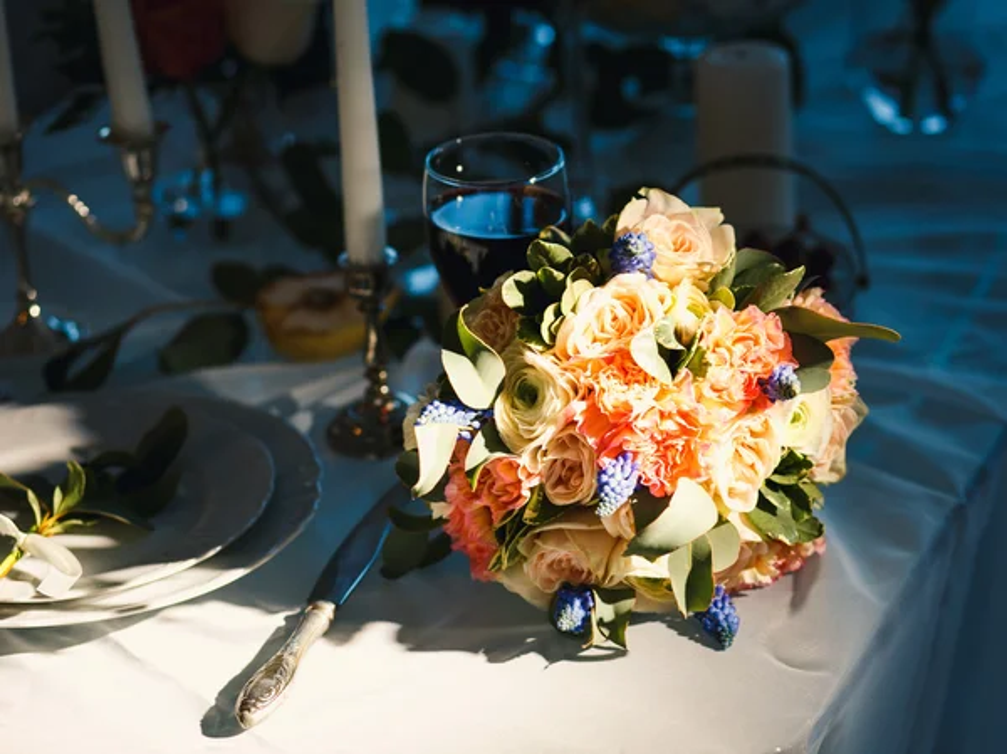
Q1. What width must the gripper clear to close on the white pillar candle at (746, 130)?
(1) 2.6 in (2) 1.5 in
A1. 1

Q2. What is the longest dimension of the metal candlestick holder at (378, 398)?
(1) 5.0 in (2) 2.8 in
A2. 1

Q3. Depth to the wedding bouquet at (633, 425), please.
(1) 86.8 in (2) 57.4 in (3) 37.9 in (4) 25.1 in
A3. 3

